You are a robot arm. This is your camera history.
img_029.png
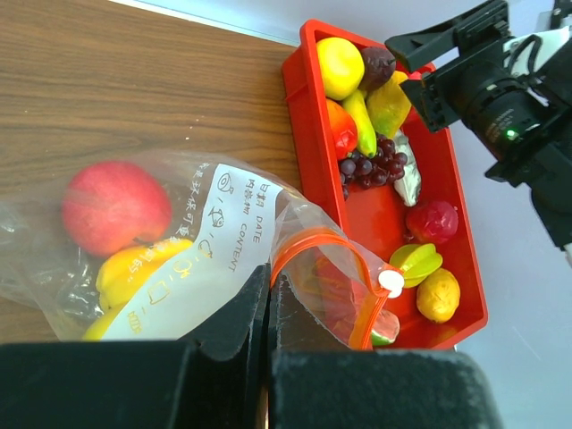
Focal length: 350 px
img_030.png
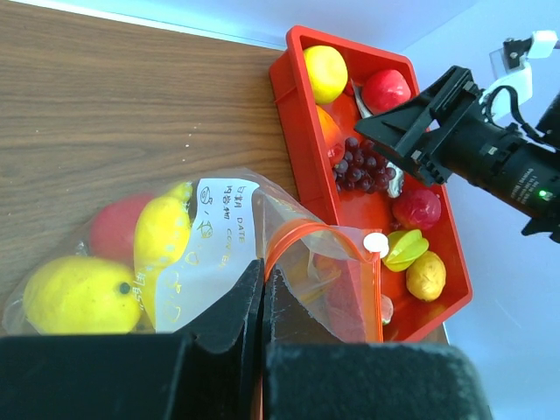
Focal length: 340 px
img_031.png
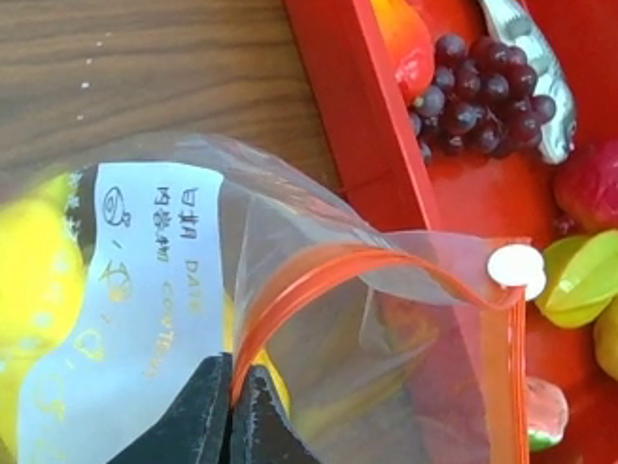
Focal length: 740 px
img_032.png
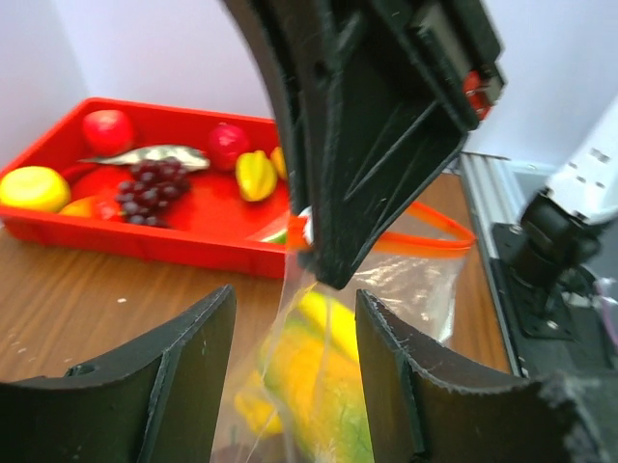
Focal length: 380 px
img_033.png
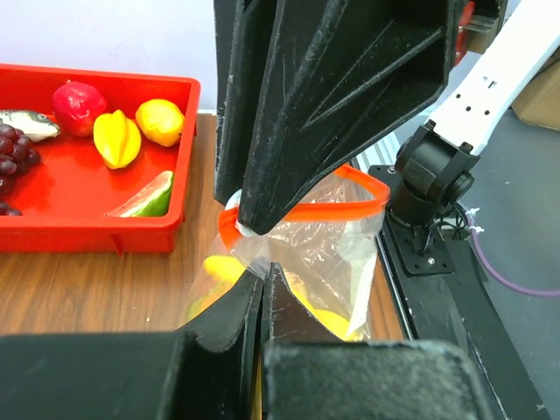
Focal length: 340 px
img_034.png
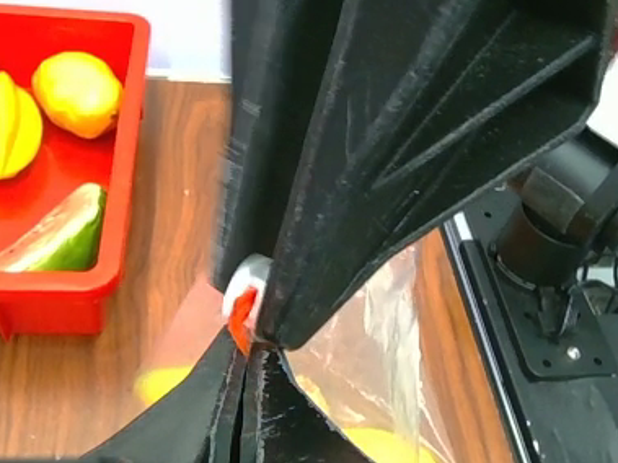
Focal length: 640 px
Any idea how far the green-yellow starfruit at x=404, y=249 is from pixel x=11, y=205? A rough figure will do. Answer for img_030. ~48 cm.
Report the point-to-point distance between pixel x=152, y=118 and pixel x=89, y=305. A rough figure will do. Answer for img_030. ~22 cm.
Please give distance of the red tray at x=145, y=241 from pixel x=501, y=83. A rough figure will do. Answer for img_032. ~44 cm.
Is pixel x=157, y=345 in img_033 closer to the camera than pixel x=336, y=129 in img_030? Yes.
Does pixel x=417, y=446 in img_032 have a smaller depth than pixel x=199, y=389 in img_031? Yes.
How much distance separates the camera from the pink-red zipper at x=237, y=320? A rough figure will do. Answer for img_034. ~13 cm.
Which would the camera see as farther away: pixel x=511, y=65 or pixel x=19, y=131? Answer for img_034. Pixel x=19, y=131.
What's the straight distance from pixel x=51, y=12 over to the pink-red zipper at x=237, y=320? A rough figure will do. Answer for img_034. ~48 cm.
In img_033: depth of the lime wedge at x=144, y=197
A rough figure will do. ~42 cm.
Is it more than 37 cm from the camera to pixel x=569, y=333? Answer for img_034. Yes.
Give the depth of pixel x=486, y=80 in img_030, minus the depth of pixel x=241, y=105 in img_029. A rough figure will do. 16 cm.
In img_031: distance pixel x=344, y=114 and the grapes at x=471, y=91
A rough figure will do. ~9 cm.
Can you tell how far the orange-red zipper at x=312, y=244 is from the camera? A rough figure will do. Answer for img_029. ~14 cm.
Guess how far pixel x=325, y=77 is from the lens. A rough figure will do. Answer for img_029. ~41 cm.
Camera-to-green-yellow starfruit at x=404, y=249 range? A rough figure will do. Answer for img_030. ~53 cm.
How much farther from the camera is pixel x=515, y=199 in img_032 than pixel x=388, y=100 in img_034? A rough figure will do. 56 cm.
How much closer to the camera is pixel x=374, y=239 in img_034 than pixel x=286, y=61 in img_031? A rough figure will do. 34 cm.
